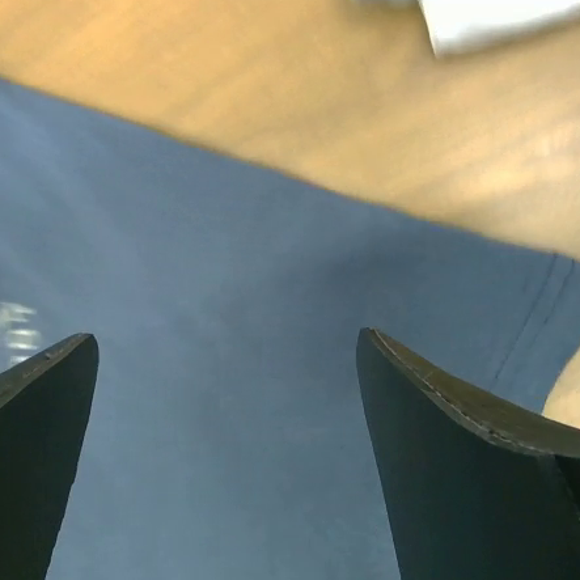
How far does the hand have to reach forward to get level with the navy cloth seen at (3,220) in inches? Answer: about 5.7 inches
Should the end effector go left or right so it's aligned with the navy cloth seen at (3,220)? Answer: left
